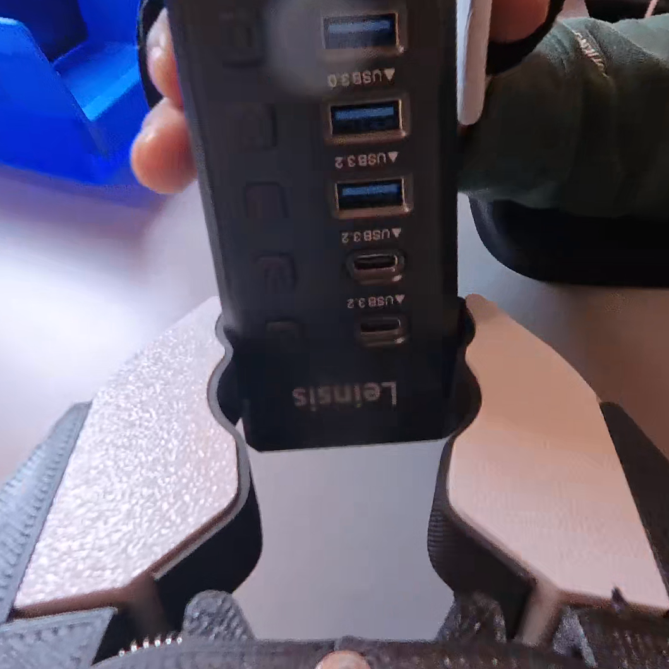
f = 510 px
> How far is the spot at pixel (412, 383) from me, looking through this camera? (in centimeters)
about 11.2 cm
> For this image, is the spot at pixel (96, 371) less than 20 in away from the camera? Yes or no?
yes
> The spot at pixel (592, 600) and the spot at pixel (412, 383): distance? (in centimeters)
about 5.7 cm
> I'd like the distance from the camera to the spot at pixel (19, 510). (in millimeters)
about 72 mm
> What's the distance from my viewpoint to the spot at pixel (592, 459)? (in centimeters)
about 7.9 cm
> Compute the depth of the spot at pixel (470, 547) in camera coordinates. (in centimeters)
about 6.8 cm
